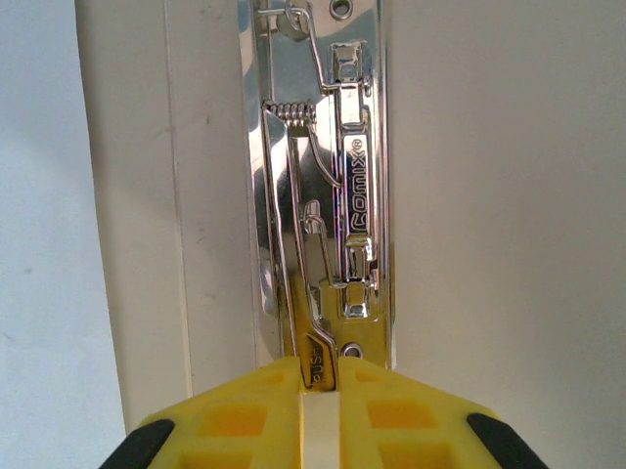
d(the glossy chrome clip seen at (337, 195), the folder seen at (489, 195)) ... 5 cm
the spot at (145, 114) depth estimate ... 10 cm
spatial distance the spot at (145, 114) to the spot at (12, 234) ... 5 cm
the folder seen at (489, 195) depth ... 11 cm
real distance the spot at (561, 77) to the spot at (586, 259) ... 5 cm
